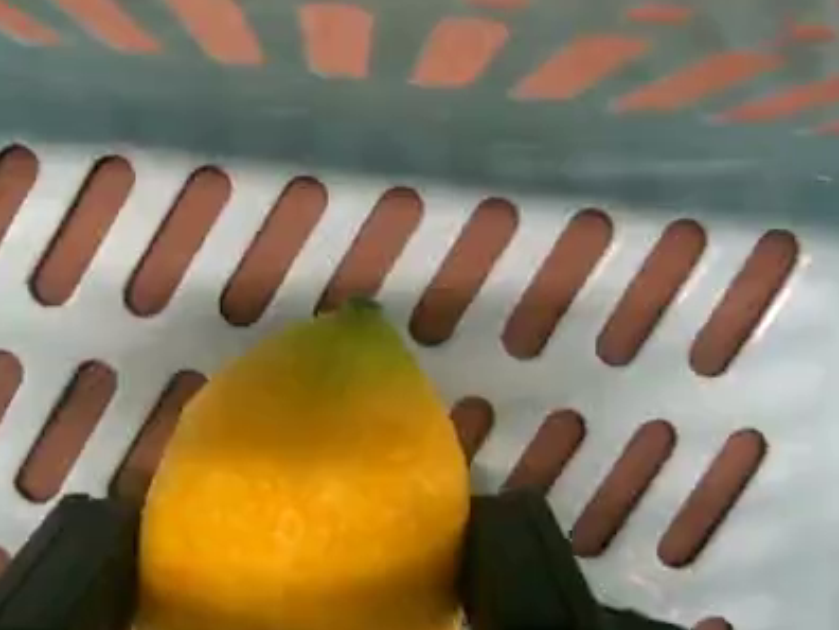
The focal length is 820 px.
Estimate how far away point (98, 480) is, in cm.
19.2
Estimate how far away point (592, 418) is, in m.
0.191
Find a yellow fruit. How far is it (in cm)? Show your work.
Position in the image: (301, 558)
Edge pixels: (141, 524), (462, 538)
Span in pixels = sqrt((462 - 141)^2 + (538 - 524)^2) = 321 px
Physical span ≈ 4.9 cm
Depth = focal length * physical span / span in pixels = 820 * 4.9 / 321 = 12.5 cm
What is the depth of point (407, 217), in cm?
18.7
